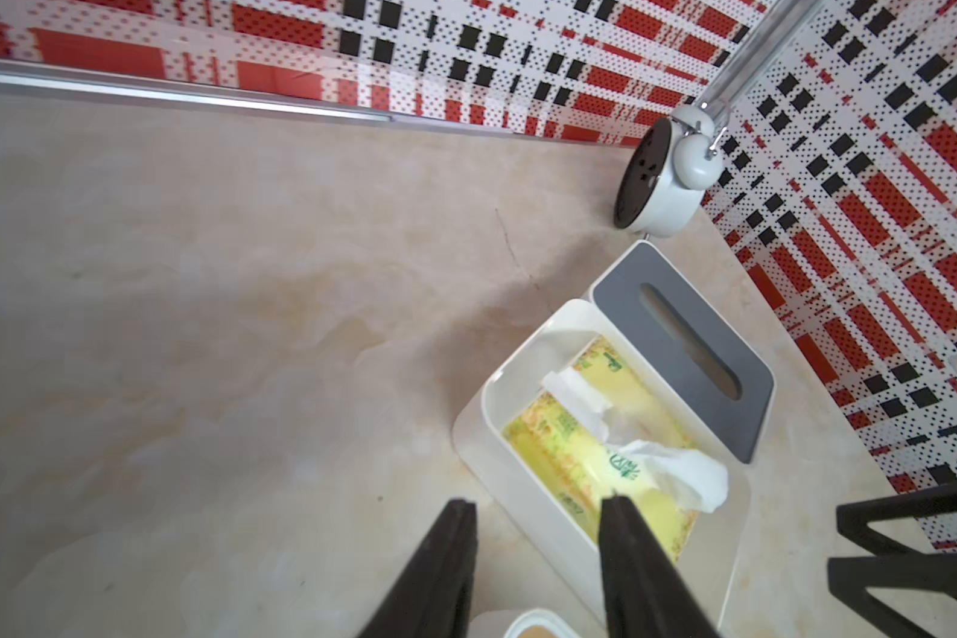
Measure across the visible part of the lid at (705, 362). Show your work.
Physical size ≈ 17.2 cm
Endpoints: (614, 263), (762, 423)
Size in pixels = √((762 - 614)² + (423 - 263)²) = 218 px
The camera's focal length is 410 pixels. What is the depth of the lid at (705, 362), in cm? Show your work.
Depth = focal length × physical size / size in pixels = 410 × 17.2 / 218 = 32.3 cm
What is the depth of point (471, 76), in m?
0.454
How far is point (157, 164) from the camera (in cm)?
27.3
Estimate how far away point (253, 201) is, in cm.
29.0
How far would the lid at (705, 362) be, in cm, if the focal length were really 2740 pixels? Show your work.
Depth = focal length × physical size / size in pixels = 2740 × 17.2 / 218 = 216.2 cm
